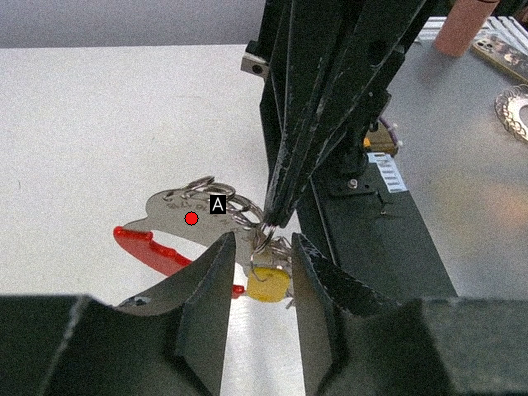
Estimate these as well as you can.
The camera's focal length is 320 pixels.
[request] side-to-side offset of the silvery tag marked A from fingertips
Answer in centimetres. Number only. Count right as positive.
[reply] -3.4
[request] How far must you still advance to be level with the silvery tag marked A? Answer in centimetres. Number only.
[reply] 1.2
